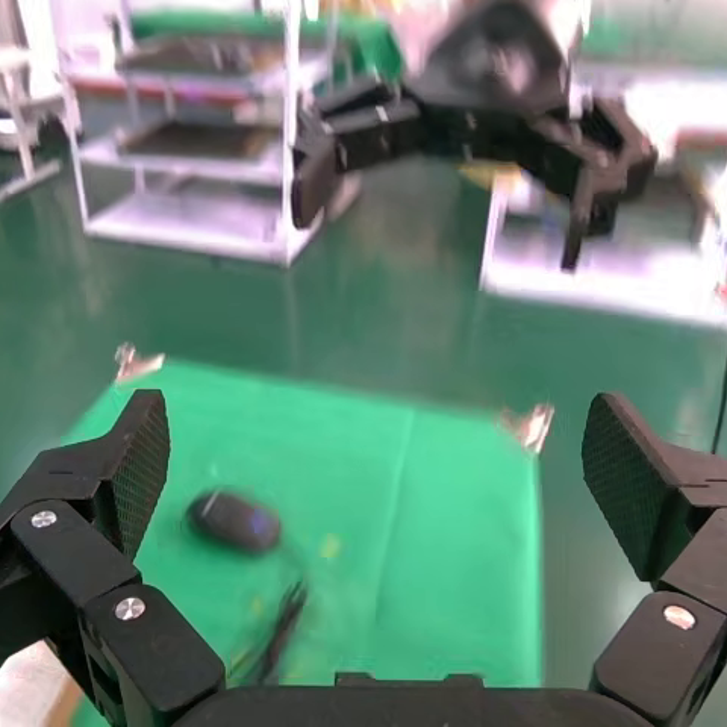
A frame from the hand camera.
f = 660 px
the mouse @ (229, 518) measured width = 5.1 centimetres.
